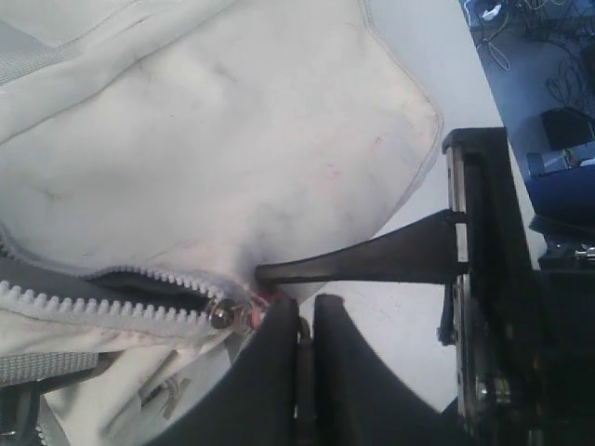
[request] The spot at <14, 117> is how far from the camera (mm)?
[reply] roughly 241 millimetres
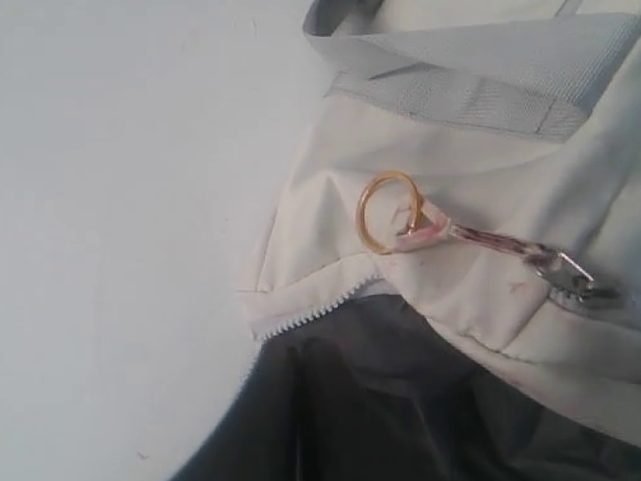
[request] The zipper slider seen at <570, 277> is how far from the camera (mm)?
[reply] roughly 201 millimetres
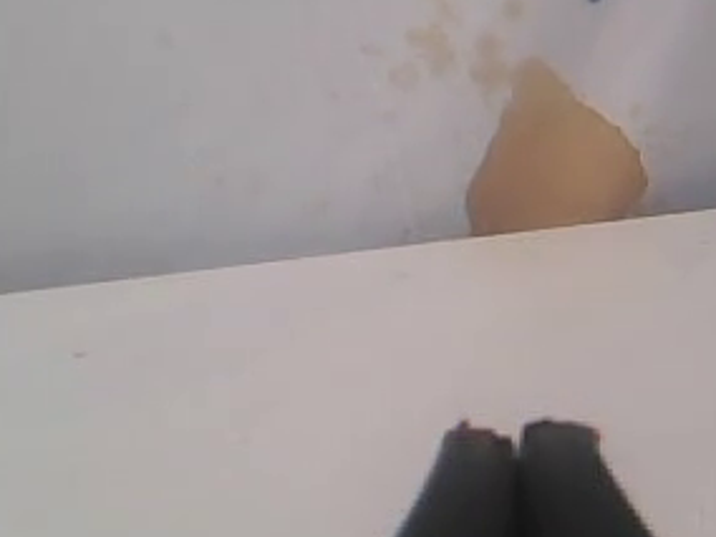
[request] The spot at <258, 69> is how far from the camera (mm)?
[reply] roughly 773 millimetres
